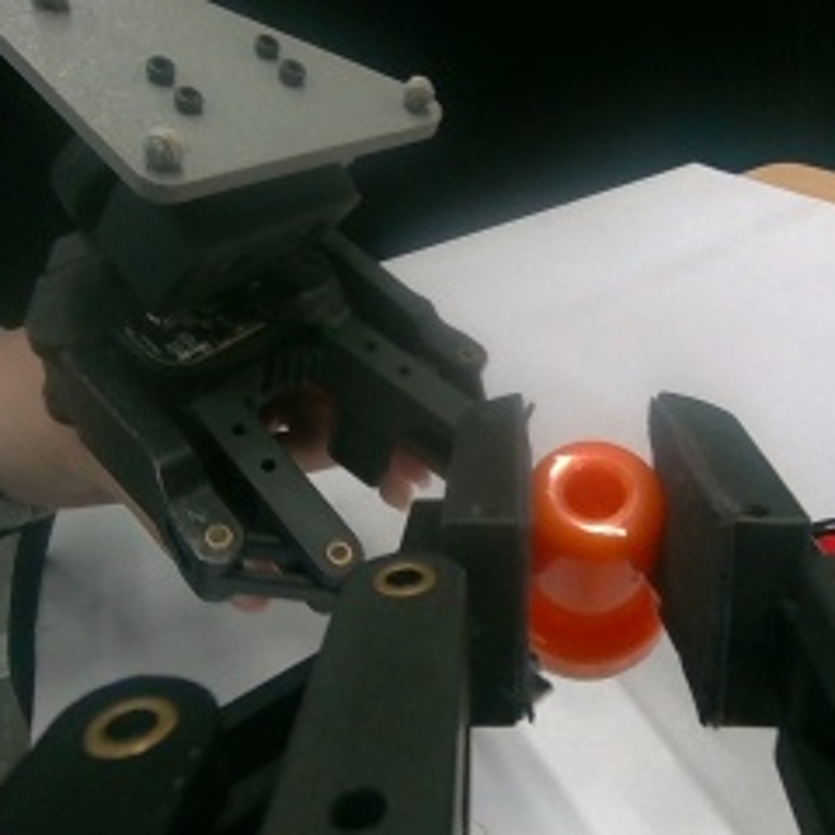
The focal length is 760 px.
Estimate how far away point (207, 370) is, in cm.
15.5
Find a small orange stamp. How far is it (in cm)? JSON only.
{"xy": [596, 558], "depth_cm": 8.4}
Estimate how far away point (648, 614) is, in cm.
9.4
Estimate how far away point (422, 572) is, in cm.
6.6
